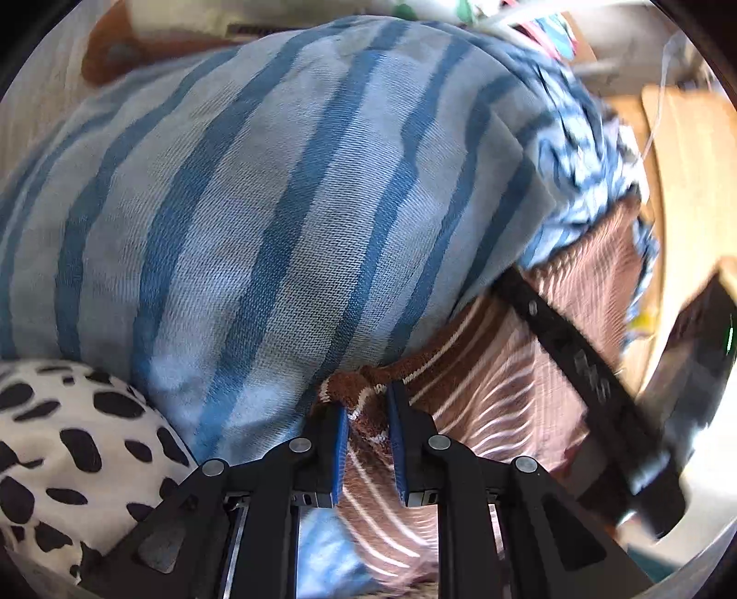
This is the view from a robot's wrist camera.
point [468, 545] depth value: 4.1 cm
